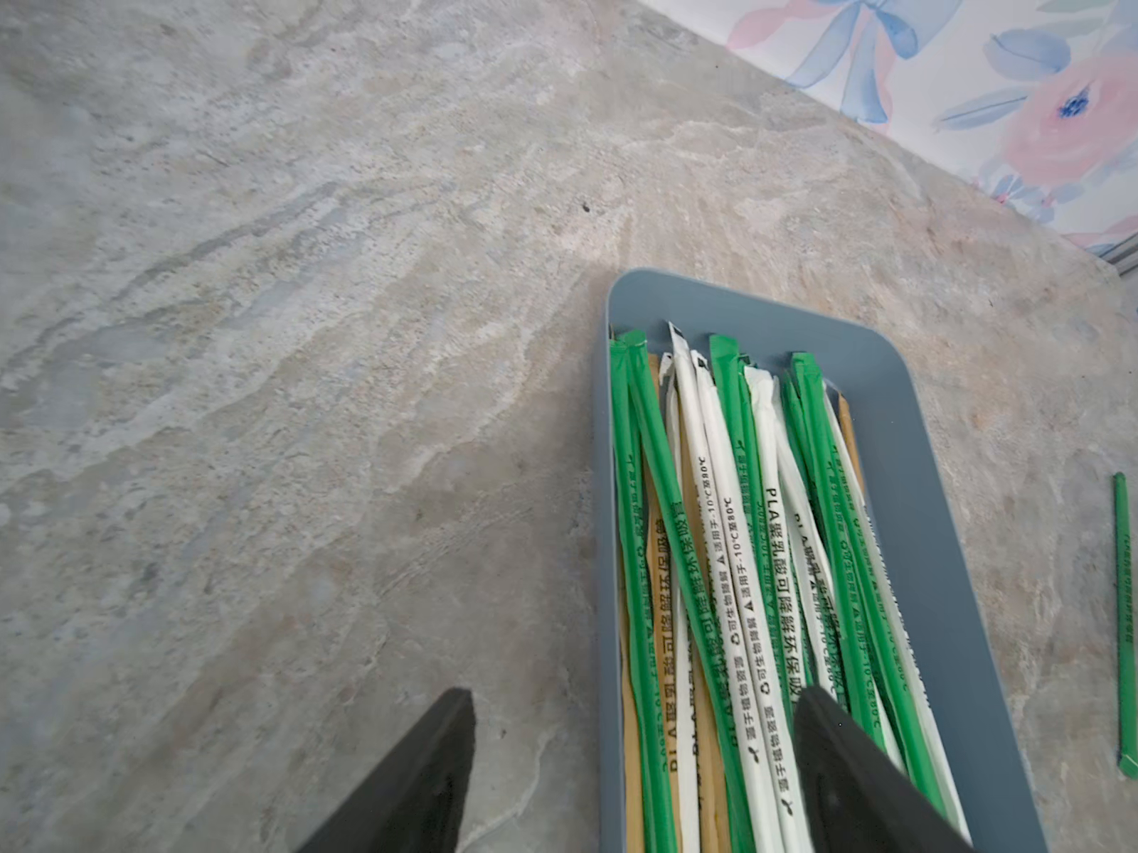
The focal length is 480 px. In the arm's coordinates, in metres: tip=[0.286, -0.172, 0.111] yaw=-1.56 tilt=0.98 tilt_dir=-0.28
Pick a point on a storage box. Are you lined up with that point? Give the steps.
Storage box: pixel (919, 479)
Going straight down, the gripper lands at: (532, 694)
Gap right in the picture ≈ 0.192 m
Gap up in the picture ≈ 0.096 m
Picture right, in the arm's axes = (cos(yaw), sin(yaw)) = (cos(-1.56), sin(-1.56)) = (0.011, -1.000)
Picture up, in the arm's axes = (-sin(yaw), cos(yaw)) = (1.000, 0.011)
Move = gap right · picture right + gap up · picture up = 0.192 · (0.011, -1.000) + 0.096 · (1.000, 0.011) = (0.098, -0.191) m
Target = tip + move = (0.286, -0.172) + (0.098, -0.191) = (0.384, -0.363) m
Distance to move = √(0.098² + (-0.191)²) = 0.215 m
Lined up (within 0.02 m)? 0.215 ≥ 0.02, so no
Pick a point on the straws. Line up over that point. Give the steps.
Straws: pixel (740, 561)
Going straight down, the gripper lands at: (532, 694)
Gap right in the picture ≈ 0.079 m
Gap up in the picture ≈ 0.047 m
Picture right, in the arm's axes = (cos(yaw), sin(yaw)) = (cos(-1.56), sin(-1.56)) = (0.011, -1.000)
Picture up, in the arm's axes = (-sin(yaw), cos(yaw)) = (1.000, 0.011)
Move = gap right · picture right + gap up · picture up = 0.079 · (0.011, -1.000) + 0.047 · (1.000, 0.011) = (0.048, -0.078) m
Target = tip + move = (0.286, -0.172) + (0.048, -0.078) = (0.334, -0.250) m
Distance to move = √(0.048² + (-0.078)²) = 0.092 m
Lined up before moving (within 0.02 m)? 0.092 ≥ 0.02, so no
